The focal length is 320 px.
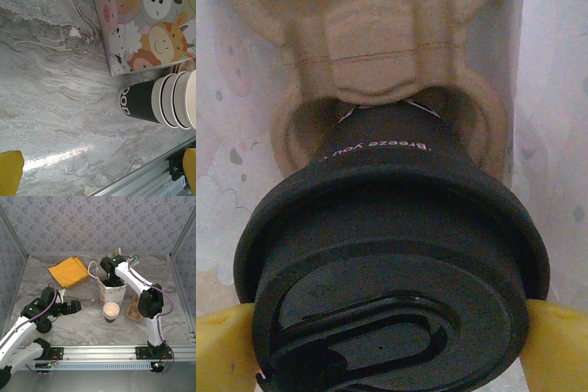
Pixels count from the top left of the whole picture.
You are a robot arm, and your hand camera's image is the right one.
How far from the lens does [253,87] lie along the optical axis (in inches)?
6.92

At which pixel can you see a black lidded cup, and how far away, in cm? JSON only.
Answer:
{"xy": [394, 237], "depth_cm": 6.6}

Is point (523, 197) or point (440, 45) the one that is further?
point (523, 197)

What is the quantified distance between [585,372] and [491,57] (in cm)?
14.6

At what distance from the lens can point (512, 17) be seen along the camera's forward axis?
153mm

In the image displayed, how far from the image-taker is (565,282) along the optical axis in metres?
0.195

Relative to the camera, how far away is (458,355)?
8.7 centimetres

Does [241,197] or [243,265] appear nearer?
[243,265]

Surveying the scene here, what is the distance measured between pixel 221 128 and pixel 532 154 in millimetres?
187

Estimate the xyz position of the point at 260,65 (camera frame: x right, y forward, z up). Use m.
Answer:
(-0.070, 0.169, 0.070)

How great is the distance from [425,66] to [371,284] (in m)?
0.094

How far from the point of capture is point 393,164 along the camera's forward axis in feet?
0.242

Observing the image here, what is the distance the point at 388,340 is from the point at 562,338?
0.134 feet

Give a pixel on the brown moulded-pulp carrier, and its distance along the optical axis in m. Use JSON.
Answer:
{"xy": [370, 49], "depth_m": 0.124}

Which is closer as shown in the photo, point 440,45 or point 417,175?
point 417,175

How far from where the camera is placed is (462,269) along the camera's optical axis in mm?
70

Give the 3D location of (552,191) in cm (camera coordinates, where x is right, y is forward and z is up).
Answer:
(10.2, 20.2, 0.3)

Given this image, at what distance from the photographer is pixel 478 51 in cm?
16.1

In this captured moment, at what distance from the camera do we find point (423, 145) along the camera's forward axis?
9.1 centimetres
